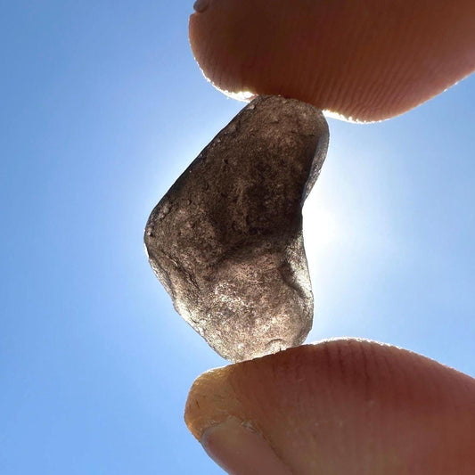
From the lens, the surface at 327,398 is about 7.8 centimeters away.
The distance from the camera to the saffordite specimen is 9.0 centimeters.
Along the camera's viewing axis, the surface at 309,143 is 9.0 centimeters out.
